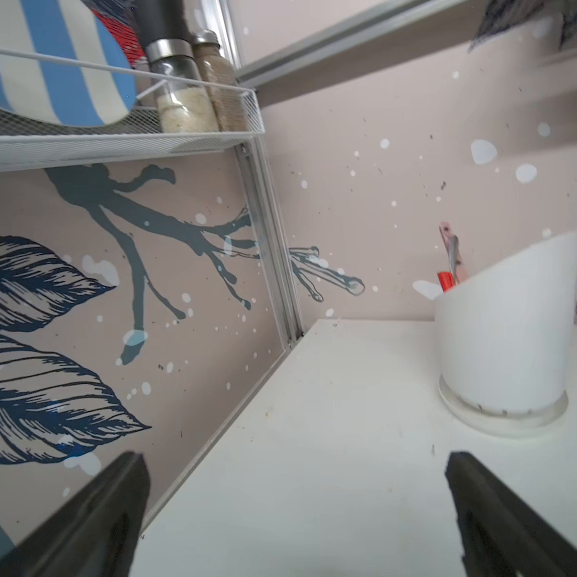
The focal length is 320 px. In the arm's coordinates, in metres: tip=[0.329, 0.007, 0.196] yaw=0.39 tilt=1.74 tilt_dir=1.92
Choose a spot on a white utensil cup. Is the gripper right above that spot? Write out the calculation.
White utensil cup: at (501, 340)
Spot straight below the gripper: below the image
Gap right in the image ≈ 0.161 m
Gap up in the image ≈ 0.176 m
Image right, in the arm's axes = (cos(yaw), sin(yaw)) = (cos(0.39), sin(0.39)) = (0.925, 0.380)
Image up, in the arm's axes = (-sin(yaw), cos(yaw)) = (-0.380, 0.925)
Move = gap right × image right + gap up × image up = 0.161 × (0.925, 0.380) + 0.176 × (-0.380, 0.925) = (0.082, 0.224) m
New position = tip + move = (0.329, 0.007) + (0.082, 0.224) = (0.411, 0.231) m
Length of the move = √(0.082² + 0.224²) = 0.239 m
Lined up (within 0.02 m)? 0.239 ≥ 0.02, so no
